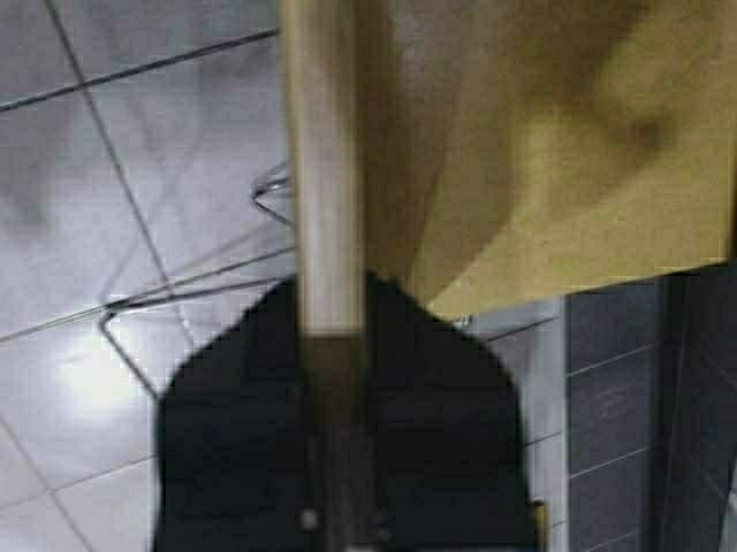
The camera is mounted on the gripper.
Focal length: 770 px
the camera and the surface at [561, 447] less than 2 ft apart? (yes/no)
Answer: no
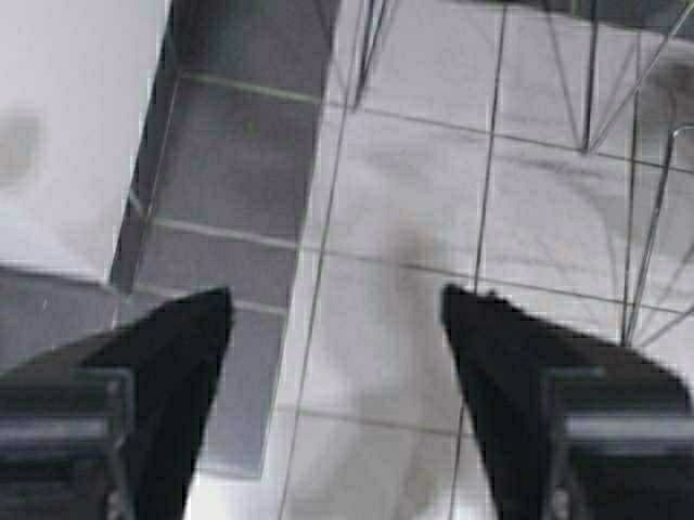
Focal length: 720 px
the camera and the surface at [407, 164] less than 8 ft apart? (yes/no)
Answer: yes
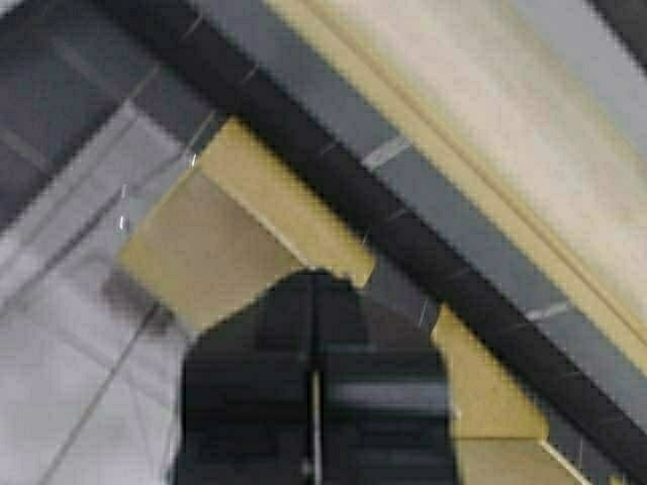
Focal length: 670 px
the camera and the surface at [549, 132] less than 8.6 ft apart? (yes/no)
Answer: yes
